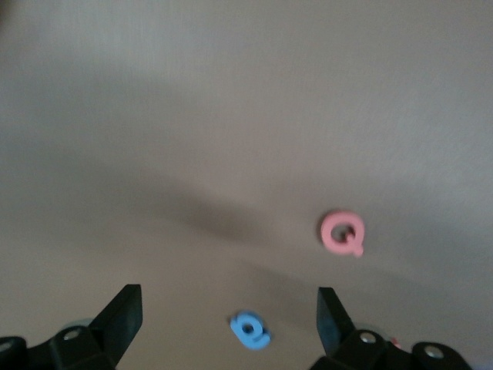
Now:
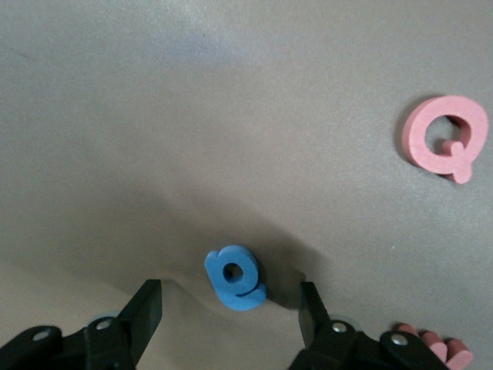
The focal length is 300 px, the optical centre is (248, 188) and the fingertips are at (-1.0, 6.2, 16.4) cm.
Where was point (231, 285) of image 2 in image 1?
[248, 335]
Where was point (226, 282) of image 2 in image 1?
[245, 334]
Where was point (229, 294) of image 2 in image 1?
[248, 341]
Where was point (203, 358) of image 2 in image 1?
out of view
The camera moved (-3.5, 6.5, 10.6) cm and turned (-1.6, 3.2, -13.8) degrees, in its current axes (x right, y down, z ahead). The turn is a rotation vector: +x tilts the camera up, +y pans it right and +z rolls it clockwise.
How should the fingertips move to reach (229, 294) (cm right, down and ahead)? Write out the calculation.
In image 1: (248, 341)
Lens distortion: small
Corrected for the turn = (248, 341) rotated by (1.6, -3.2, 13.8) degrees = (196, 325)
Parallax in x = 196 - 229 = -33 px
Pixels from centre = 196 - 248 = -52 px
Depth = (focal length · move right - pixels from centre · move ahead) / parallax = (300 · (-3.5) - (-52) · 10.6) / (-33) = (-1050 - (-551.2)) / (-33) = -498.8 / (-33) = 15.1 cm
Right of the camera = (x - centre x) · depth / focal length = (229 - 248) · 15.1 / 300 = -1.0 cm
Down from the camera = (y - centre y) · depth / focal length = (294 - 188) · 15.1 / 300 = 5.3 cm
From the fingertips = (right, down, depth) - fingertips = (-1.0, 5.3, 15.1) - (-1.0, 6.2, 16.4) = (0.0, -0.9, -1.3) cm
Between the fingers? yes
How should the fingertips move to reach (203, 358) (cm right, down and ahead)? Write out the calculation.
In image 1: out of view, so can't triangulate
Depth by eye ≈ 16.4 cm
Right of the camera = (x - centre x) · depth / focal length = (203 - 248) · 16.4 / 300 = -2.5 cm
Down from the camera = (y - centre y) · depth / focal length = (358 - 188) · 16.4 / 300 = 9.3 cm
From the fingertips = (right, down, depth) - fingertips = (-2.5, 9.3, 16.4) - (-1.0, 6.2, 16.4) = (-1.5, 3.1, 0.0) cm
Between the fingers? no
